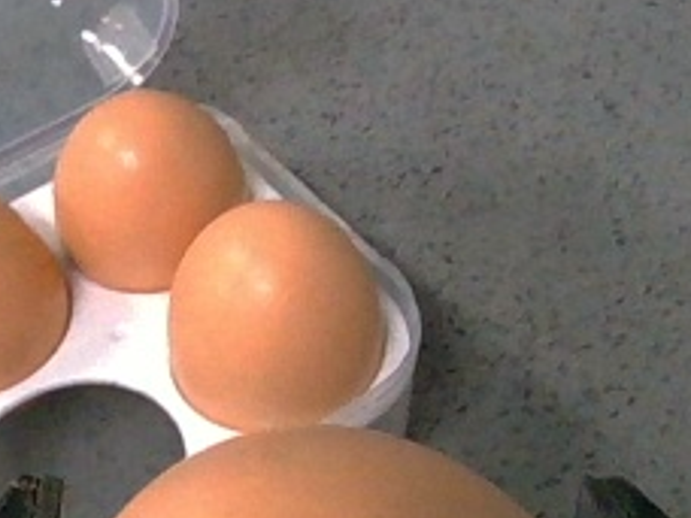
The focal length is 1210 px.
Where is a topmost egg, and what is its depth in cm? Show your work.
Pixel: (150, 171)
Endpoints: (73, 263), (204, 112)
Span in the image = sqrt((204 - 73)^2 + (263 - 112)^2) = 200 px
Physical span: about 4.1 cm
Distance from the camera = focal length * physical span / span in the image = 1210 * 4.1 / 200 = 24.8 cm
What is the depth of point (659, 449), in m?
0.241
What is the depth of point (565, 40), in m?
0.335
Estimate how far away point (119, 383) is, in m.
0.235
